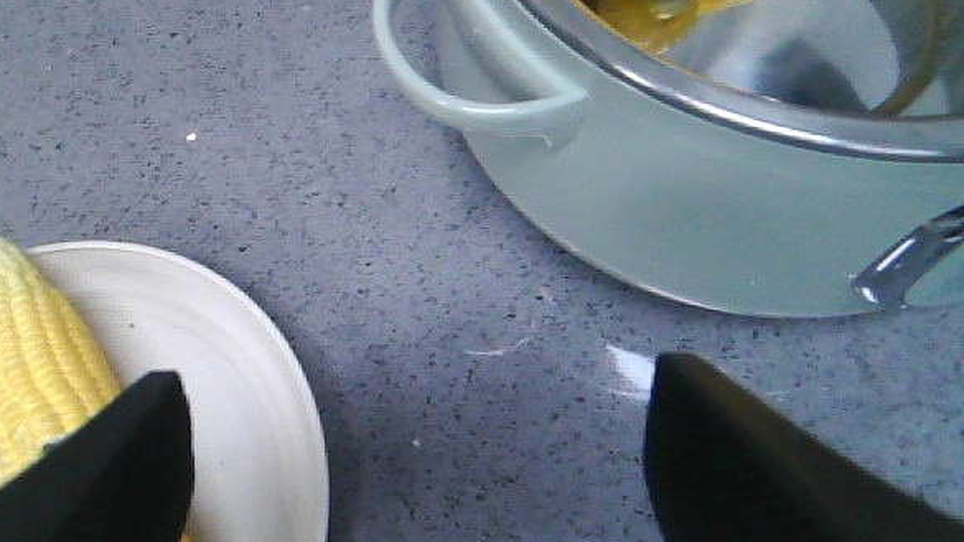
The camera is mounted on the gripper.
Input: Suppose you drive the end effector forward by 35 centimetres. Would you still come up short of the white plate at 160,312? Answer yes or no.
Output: no
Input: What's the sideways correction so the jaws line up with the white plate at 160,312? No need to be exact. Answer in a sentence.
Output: For the fingers to line up with the white plate at 160,312, the hand should shift 10 centimetres to the left.
